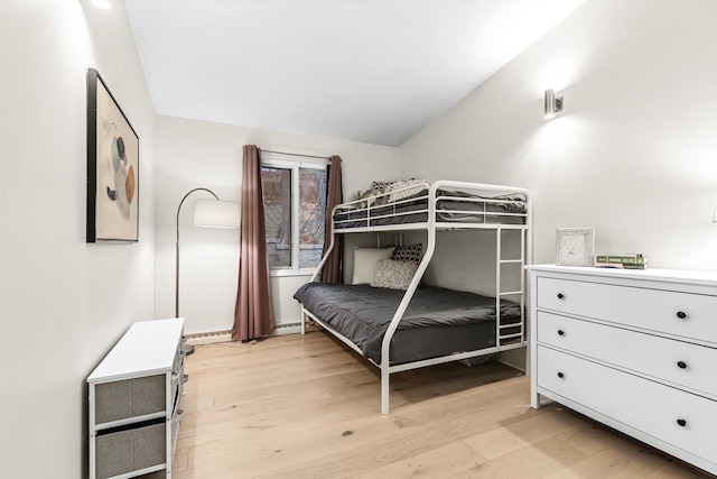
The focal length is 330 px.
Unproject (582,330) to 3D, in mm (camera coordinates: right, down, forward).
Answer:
(1235, 501, 1812)

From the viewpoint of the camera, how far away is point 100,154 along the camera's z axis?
1375 mm

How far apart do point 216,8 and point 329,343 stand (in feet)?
9.46

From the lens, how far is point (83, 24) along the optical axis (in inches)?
49.7

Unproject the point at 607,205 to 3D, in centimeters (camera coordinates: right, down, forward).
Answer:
(161, -22, 212)

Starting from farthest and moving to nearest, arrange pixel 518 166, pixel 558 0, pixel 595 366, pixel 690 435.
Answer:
pixel 518 166, pixel 558 0, pixel 595 366, pixel 690 435

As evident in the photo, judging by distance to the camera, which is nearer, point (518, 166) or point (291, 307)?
point (518, 166)

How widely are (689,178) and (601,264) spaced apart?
0.61m

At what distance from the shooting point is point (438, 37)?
2.41m

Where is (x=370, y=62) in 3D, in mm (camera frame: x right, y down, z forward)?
(95, -1424, 2637)

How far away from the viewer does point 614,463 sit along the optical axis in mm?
1559

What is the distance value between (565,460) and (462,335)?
2.69 ft

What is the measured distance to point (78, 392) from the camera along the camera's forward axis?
1.21m

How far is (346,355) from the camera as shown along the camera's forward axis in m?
3.02

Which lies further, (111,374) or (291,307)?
(291,307)

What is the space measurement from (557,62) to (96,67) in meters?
2.84

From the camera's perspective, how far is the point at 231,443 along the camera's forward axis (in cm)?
173

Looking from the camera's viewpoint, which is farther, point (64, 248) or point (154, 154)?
point (154, 154)

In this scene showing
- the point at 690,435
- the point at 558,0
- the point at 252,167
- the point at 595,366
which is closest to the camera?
the point at 690,435

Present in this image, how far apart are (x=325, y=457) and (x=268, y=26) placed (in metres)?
2.61

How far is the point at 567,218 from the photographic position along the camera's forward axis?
93.0 inches

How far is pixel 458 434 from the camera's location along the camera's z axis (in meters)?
1.79

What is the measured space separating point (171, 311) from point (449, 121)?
11.1ft
